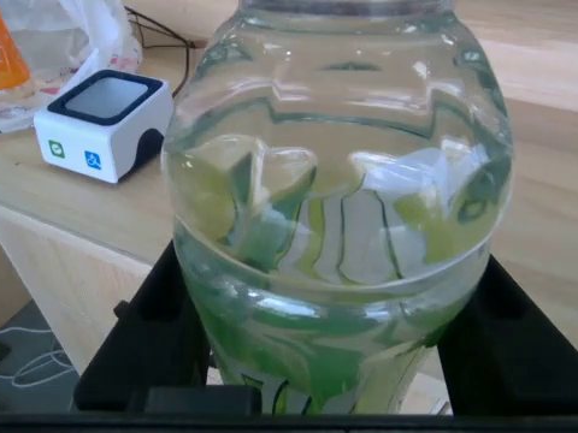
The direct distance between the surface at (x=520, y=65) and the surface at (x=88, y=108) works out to 22.0 inches.
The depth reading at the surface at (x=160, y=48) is 28.9 inches.
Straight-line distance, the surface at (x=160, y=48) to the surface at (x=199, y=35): 3.0 inches.
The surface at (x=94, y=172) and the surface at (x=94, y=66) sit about 8.6 inches from each other.
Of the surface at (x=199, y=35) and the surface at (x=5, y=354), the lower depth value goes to the surface at (x=199, y=35).
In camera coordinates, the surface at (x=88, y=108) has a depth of 15.9 inches.
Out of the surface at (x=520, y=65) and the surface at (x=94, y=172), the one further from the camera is the surface at (x=520, y=65).
